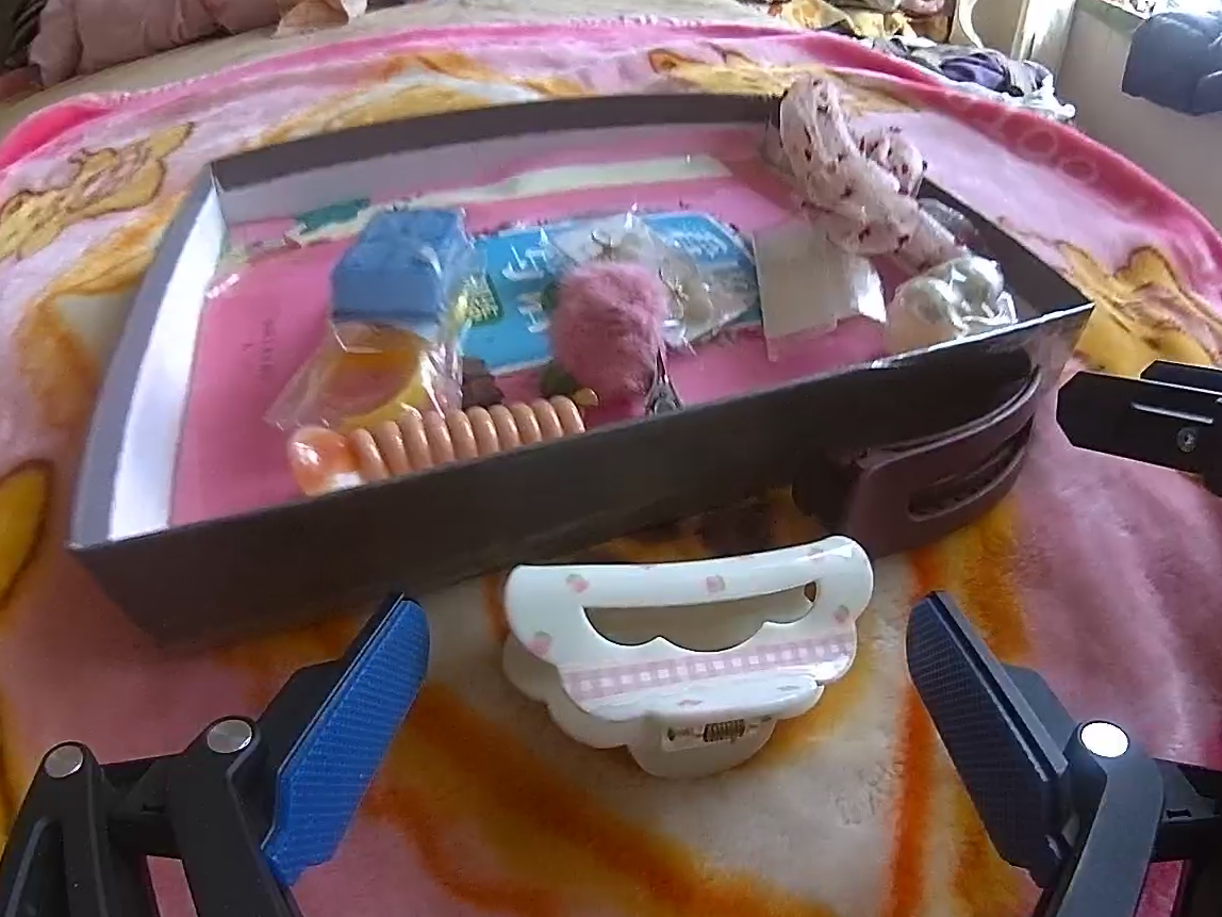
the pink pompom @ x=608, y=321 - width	29 mm
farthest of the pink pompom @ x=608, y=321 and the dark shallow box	The pink pompom
